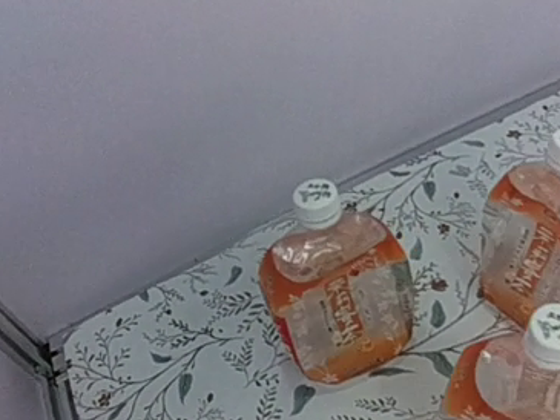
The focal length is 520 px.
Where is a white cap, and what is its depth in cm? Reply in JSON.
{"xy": [316, 196], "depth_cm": 33.3}
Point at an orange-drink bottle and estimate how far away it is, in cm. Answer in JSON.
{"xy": [548, 252], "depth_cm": 38.4}
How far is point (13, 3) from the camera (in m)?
0.33
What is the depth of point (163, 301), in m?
0.55
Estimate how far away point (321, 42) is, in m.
0.50
